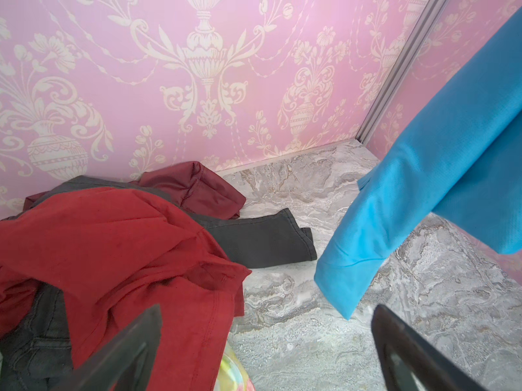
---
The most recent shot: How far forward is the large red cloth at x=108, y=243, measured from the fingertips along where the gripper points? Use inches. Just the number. 6.3
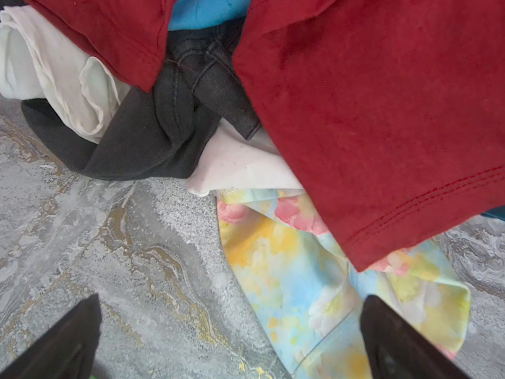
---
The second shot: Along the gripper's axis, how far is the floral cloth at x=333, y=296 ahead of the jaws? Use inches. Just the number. 3.3
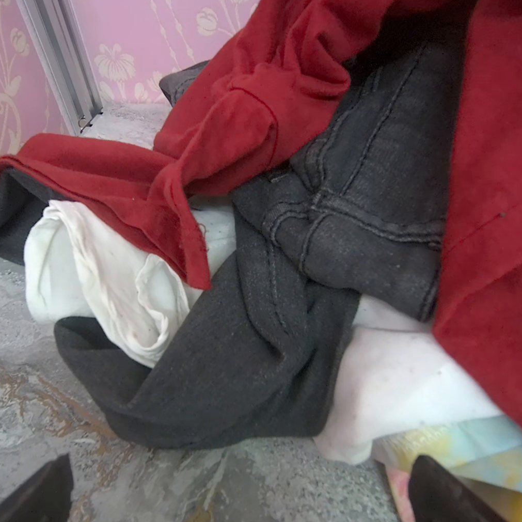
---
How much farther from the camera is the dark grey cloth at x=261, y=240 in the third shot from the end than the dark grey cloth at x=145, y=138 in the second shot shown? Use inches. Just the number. 11.0
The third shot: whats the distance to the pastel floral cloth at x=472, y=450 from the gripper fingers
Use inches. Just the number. 3.3
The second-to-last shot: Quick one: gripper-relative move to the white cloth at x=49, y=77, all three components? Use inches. left 4.1; up 1.9; forward 4.1
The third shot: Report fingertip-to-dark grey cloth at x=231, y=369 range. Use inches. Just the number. 1.6
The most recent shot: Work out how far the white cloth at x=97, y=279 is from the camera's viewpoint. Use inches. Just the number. 5.3
